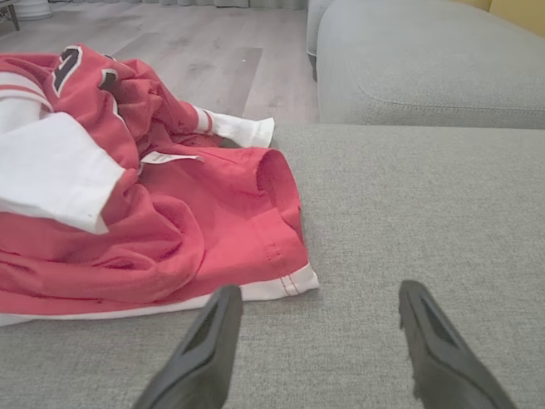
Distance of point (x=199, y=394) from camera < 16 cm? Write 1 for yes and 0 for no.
1
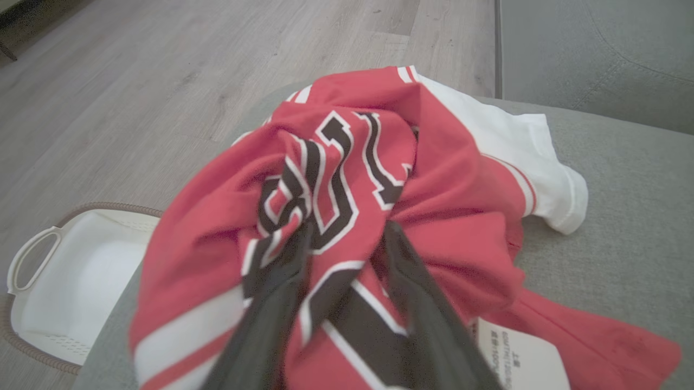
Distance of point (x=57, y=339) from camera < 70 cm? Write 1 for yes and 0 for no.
1
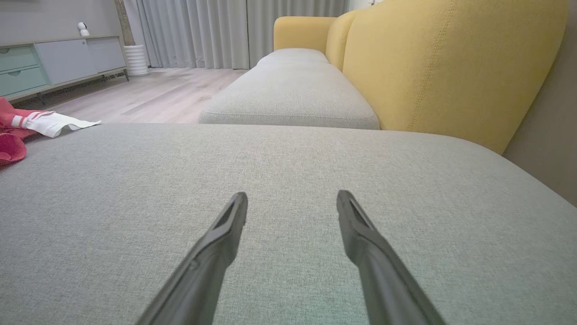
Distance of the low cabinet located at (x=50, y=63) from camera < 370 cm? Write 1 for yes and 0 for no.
1
